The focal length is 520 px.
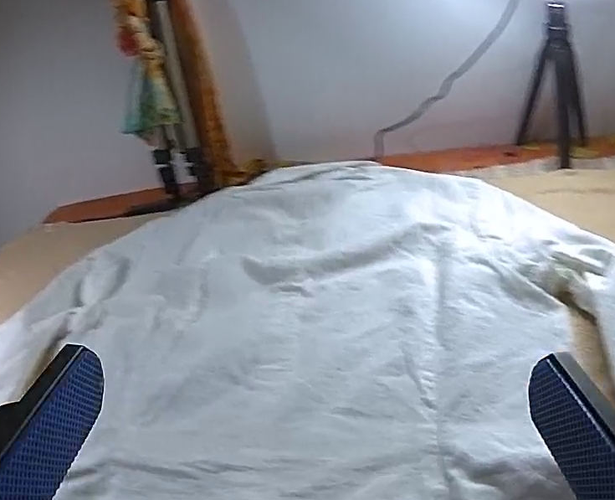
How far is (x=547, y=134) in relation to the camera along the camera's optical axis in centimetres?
62.9

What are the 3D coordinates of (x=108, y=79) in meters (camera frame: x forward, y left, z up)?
(0.672, 0.287, 0.240)

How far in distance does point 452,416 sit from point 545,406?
0.773 feet

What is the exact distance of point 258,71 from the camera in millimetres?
645

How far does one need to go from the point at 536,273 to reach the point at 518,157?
279mm

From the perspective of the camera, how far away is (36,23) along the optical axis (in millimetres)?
634

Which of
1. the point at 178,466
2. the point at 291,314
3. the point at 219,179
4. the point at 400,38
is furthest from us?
the point at 219,179

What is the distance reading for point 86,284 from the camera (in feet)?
1.76

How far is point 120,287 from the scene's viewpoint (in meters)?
0.53

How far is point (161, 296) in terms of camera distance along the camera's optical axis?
0.50 meters

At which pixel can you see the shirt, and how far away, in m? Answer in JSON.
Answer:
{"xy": [309, 390], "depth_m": 0.369}

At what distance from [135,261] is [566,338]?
17.51 inches

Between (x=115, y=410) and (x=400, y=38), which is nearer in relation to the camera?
(x=115, y=410)

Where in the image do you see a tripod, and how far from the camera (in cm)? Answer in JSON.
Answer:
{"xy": [556, 56], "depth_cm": 51.5}

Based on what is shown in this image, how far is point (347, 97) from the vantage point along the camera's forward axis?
64.9 cm

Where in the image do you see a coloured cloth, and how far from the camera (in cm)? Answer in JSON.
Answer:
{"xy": [158, 80], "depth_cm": 59.8}

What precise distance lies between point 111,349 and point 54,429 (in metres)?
0.38

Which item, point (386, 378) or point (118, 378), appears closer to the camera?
point (386, 378)

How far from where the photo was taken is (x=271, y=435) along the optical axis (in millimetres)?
340

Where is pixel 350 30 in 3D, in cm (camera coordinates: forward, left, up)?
(59.8, -5.3, 27.1)
